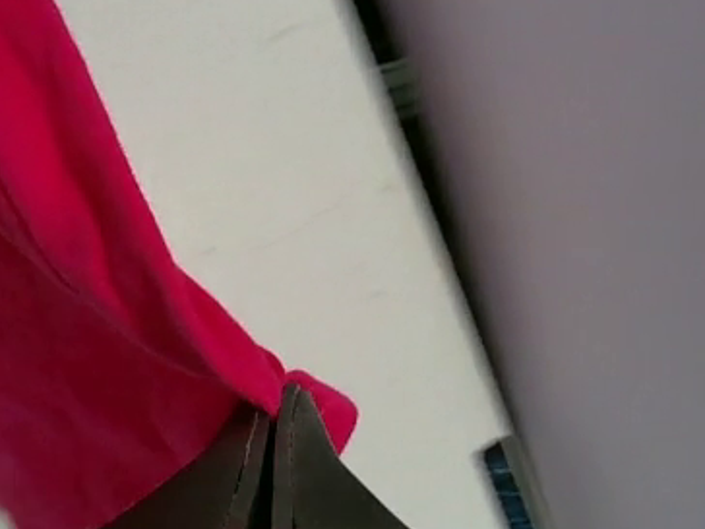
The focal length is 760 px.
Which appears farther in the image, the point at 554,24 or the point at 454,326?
the point at 454,326

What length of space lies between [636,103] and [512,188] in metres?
0.12

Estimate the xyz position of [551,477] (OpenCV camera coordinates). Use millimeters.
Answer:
(159, 171, 604)

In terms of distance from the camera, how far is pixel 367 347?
0.54 meters

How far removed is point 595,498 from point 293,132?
35.3 cm

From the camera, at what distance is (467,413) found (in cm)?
57.8

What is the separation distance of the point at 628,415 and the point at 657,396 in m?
0.03

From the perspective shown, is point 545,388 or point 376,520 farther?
point 545,388

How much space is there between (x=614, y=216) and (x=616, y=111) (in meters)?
0.07

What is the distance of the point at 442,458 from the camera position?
55.6 centimetres

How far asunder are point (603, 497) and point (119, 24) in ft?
1.55

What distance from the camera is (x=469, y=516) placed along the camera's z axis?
56.0 centimetres

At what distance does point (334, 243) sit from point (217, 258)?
0.297ft

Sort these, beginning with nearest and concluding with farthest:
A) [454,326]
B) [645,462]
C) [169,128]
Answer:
[169,128], [645,462], [454,326]

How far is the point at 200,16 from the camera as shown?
1.689 feet

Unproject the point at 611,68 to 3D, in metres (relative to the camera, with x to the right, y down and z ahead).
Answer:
(0.155, -0.117, 0.474)

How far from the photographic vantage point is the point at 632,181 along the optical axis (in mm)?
483

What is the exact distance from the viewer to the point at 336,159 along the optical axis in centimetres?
55.4

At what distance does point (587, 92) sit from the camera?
1.615ft

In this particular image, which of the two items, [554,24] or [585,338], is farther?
[585,338]

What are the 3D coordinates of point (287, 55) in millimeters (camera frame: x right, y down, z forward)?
(-47, -147, 548)

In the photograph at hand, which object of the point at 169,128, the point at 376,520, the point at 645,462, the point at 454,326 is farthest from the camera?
the point at 454,326

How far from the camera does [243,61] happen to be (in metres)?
0.53
